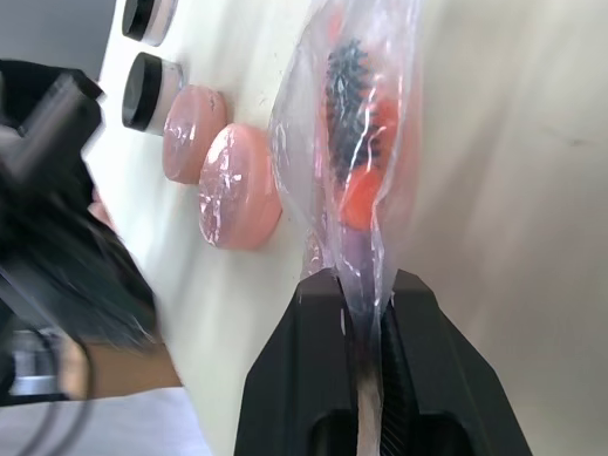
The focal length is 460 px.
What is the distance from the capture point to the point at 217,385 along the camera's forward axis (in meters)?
0.220

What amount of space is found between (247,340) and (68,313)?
7.3 centimetres

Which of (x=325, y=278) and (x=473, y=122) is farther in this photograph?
(x=473, y=122)

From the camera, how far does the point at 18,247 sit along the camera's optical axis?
15.1 cm

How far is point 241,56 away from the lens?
0.254m

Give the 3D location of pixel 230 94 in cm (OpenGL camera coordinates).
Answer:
(-4.2, 7.5, -26.1)

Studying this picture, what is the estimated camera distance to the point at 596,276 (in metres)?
0.089

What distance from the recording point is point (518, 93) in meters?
0.110

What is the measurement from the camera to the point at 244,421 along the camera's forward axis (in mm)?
61

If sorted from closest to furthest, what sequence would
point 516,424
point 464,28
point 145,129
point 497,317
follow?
point 516,424 < point 497,317 < point 464,28 < point 145,129

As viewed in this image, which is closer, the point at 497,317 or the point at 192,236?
the point at 497,317

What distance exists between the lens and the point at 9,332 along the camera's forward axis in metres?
0.155

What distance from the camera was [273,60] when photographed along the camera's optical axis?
0.729ft

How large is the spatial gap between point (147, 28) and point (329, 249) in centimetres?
35.3

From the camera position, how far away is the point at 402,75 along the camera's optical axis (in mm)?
86

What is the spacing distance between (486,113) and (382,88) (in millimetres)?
45

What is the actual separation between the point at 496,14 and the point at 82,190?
14.6 cm

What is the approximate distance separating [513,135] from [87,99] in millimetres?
146

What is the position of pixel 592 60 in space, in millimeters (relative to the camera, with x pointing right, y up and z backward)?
(62, 36, -97)

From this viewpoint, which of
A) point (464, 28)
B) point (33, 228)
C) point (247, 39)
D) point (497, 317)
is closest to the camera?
point (497, 317)

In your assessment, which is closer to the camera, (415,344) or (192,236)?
(415,344)

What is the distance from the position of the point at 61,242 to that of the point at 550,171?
0.149 metres

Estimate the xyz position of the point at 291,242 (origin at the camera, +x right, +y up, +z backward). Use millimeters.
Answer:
(-5, -5, -186)
